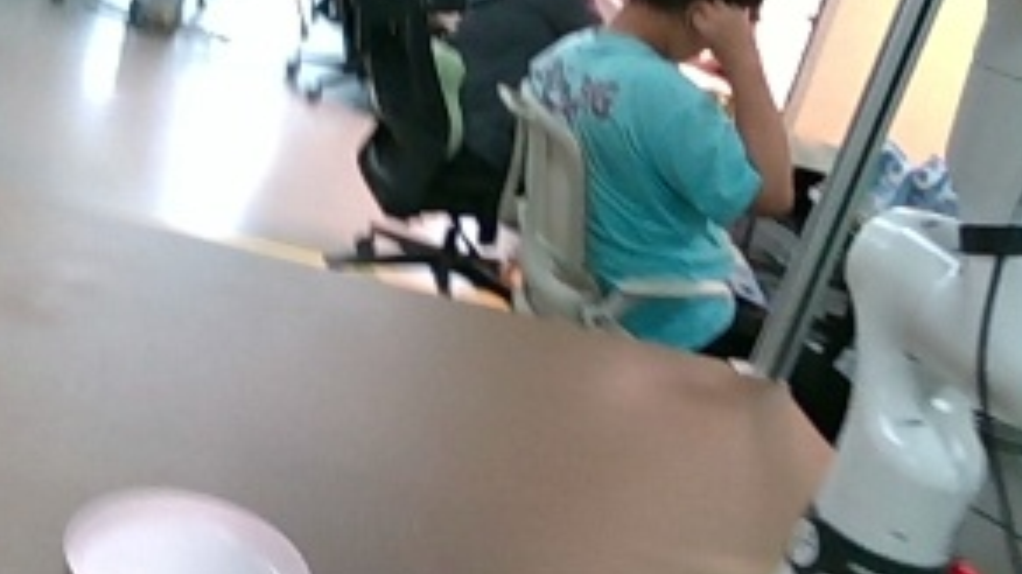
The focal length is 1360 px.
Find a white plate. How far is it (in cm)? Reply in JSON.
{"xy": [169, 561], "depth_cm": 103.0}
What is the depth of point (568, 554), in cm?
122.9
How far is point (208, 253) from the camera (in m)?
1.668
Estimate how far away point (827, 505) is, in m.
1.095
